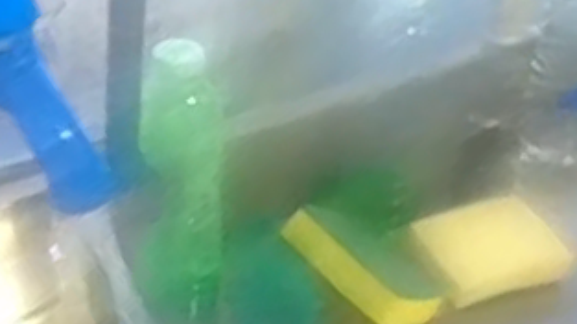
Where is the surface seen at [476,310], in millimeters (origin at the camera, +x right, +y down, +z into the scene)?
(132, 104, 791)

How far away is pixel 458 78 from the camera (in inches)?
31.79

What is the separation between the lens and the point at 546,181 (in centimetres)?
96.3

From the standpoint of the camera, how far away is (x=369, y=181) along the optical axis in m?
0.853

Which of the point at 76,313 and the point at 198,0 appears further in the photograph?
the point at 198,0

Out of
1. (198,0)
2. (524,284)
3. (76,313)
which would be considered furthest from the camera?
(198,0)

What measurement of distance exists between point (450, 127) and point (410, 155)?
0.125 feet

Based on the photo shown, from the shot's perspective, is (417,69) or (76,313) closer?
(76,313)

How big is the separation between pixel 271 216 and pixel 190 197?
0.553 ft

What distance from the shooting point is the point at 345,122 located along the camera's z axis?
2.747 feet

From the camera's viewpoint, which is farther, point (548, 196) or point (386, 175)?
point (548, 196)

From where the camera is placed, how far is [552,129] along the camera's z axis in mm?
957

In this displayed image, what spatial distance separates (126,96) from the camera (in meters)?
0.622

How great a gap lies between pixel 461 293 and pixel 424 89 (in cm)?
15.0

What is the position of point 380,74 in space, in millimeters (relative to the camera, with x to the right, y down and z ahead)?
(68, -65, 819)

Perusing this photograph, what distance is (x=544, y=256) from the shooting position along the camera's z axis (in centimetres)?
81.2

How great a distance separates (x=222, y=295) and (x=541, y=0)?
0.377 metres

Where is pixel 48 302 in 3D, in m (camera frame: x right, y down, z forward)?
(-0.157, 0.092, 0.724)

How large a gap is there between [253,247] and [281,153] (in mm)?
125

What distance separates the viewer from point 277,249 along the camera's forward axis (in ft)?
2.424

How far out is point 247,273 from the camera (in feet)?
2.419

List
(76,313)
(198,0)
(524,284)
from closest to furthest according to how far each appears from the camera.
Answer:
(76,313), (524,284), (198,0)

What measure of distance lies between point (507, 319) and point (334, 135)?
18.4cm
